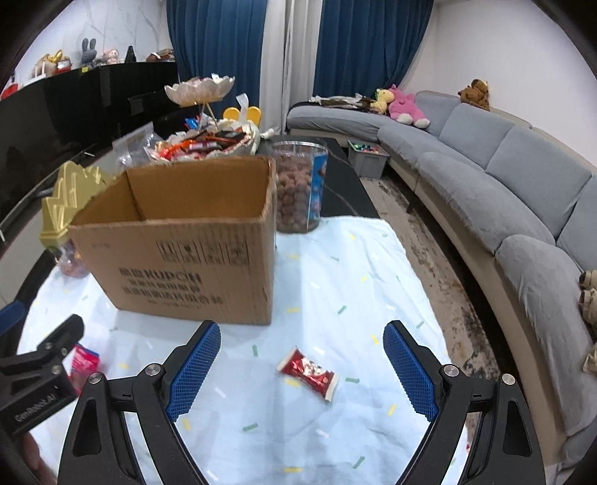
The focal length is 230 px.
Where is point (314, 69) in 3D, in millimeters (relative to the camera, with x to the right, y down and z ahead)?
(136, -2025, 1881)

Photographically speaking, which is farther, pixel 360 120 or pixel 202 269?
pixel 360 120

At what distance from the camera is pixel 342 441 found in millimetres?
166

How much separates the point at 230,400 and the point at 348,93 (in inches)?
109.19

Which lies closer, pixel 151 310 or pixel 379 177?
pixel 151 310

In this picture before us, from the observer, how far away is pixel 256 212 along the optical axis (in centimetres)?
31.6

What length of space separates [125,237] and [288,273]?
0.724ft

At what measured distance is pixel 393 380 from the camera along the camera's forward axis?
21.4cm

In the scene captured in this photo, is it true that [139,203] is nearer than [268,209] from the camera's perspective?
No

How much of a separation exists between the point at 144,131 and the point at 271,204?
0.603 m

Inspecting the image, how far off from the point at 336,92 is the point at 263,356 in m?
2.694

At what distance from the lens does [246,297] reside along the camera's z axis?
0.219 meters

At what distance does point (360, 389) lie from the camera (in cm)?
20.8

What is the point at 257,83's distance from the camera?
6.185 ft

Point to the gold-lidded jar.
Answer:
[63,209]

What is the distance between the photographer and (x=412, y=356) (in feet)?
0.266

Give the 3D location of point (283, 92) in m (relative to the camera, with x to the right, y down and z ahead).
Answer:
(-0.200, -1.748, 1.991)

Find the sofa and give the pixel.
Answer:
(503, 187)

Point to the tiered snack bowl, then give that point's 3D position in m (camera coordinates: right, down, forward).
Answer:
[199,90], at (-0.247, -0.403, 0.406)

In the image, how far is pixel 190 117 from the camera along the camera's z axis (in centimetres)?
184.9
